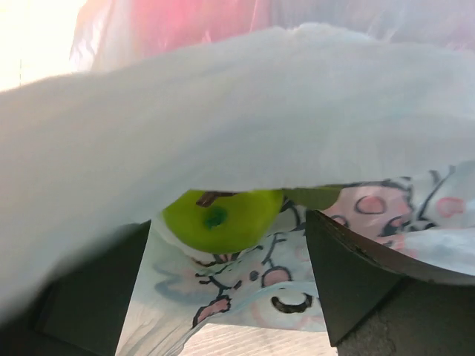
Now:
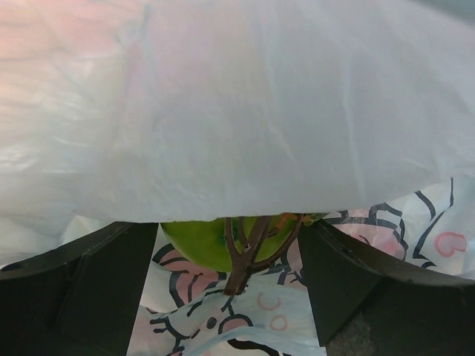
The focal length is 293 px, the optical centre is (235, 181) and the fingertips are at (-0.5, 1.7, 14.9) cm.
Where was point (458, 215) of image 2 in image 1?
[457, 182]
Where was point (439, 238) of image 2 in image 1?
[439, 202]
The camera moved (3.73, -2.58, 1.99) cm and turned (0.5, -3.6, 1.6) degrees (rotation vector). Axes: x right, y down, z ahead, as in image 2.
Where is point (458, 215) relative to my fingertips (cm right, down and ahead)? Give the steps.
Same point in image 1: (457, 182)
Lens distortion: small
With the camera's turn undone = (457, 182) rotated by (-0.5, 3.6, -1.6) degrees = (487, 178)
Disparity in y = 178 - 215 = -37 px
Pixels from centre = 178 - 181 = -3 px
Depth = (focal length * move down - pixels from centre * move ahead) / disparity = (293 * (-2.58) - (-3) * 1.99) / (-37) = (-755.94 - (-5.97)) / (-37) = -749.97 / (-37) = 20.3 cm
Right of the camera: about 15.7 cm
Down from the camera: about 2.4 cm
Offset = (right, down, depth) - fingertips = (15.7, 2.4, 20.3) - (-0.5, 1.7, 14.9) = (16.2, 0.7, 5.4) cm
Between the fingers? no
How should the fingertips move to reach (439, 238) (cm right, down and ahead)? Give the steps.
Same point in image 1: (439, 202)
Lens distortion: small
With the camera's turn undone = (439, 202) rotated by (-0.5, 3.6, -1.6) degrees = (468, 199)
Disparity in y = 199 - 238 = -39 px
Pixels from centre = 199 - 181 = 18 px
Depth = (focal length * move down - pixels from centre * move ahead) / disparity = (293 * (-2.58) - 18 * 1.99) / (-39) = (-755.94 - 35.82) / (-39) = -791.76 / (-39) = 20.3 cm
Right of the camera: about 14.3 cm
Down from the camera: about 4.0 cm
Offset = (right, down, depth) - fingertips = (14.3, 4.0, 20.3) - (-0.5, 1.7, 14.9) = (14.8, 2.3, 5.4) cm
Between the fingers? no
